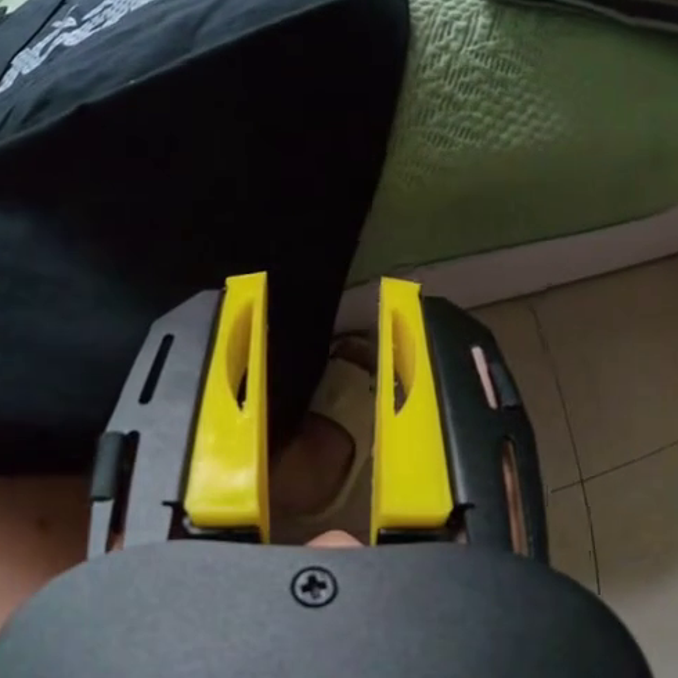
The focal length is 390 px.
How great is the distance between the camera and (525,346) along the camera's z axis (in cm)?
55.8

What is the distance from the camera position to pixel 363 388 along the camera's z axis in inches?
20.54

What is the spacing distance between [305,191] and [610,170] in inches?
7.05

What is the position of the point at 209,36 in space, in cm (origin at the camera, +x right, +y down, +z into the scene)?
(-7.3, -16.8, 16.7)

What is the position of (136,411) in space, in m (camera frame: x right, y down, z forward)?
(-0.043, 0.016, 0.075)

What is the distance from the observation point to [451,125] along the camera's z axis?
0.17 m

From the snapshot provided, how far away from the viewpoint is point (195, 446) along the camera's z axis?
71mm

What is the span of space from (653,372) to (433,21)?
2.044 ft

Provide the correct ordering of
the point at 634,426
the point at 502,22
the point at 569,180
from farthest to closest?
the point at 634,426, the point at 569,180, the point at 502,22

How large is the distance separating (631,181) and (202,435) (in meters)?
0.26

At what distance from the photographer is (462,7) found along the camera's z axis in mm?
150

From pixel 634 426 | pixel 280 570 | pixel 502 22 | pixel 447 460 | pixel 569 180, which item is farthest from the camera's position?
pixel 634 426

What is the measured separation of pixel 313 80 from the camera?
15.3 centimetres

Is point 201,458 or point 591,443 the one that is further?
point 591,443

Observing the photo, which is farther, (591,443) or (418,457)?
(591,443)

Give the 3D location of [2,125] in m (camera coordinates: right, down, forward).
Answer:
(-0.266, -0.158, 0.200)

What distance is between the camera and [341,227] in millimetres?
197

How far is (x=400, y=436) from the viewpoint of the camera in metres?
0.07

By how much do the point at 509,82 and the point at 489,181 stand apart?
0.05 meters

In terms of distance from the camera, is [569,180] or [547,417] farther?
[547,417]

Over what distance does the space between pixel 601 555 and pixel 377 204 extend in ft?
1.97

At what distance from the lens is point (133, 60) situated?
17.8cm

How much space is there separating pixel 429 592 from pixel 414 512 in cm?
1.7
